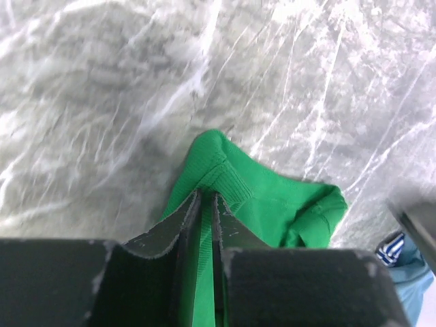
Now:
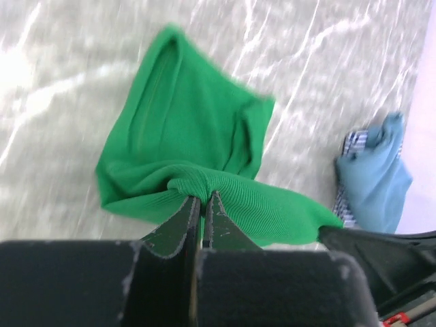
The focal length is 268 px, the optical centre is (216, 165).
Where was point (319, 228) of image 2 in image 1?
out of view
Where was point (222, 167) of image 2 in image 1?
out of view
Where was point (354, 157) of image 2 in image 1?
hidden
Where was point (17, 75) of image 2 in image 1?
out of view
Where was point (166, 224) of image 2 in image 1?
on the gripper
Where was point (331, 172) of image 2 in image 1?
hidden
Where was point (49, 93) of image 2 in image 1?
out of view
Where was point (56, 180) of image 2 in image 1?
out of view
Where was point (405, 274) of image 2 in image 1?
out of view
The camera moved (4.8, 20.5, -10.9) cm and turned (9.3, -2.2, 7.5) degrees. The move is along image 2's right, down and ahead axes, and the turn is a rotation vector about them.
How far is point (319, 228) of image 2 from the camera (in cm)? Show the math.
In image 1: out of view, so can't triangulate
Depth by eye ≈ 26.3 cm
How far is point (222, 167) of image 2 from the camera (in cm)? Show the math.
In image 1: out of view, so can't triangulate
Depth by eye ≈ 32.8 cm
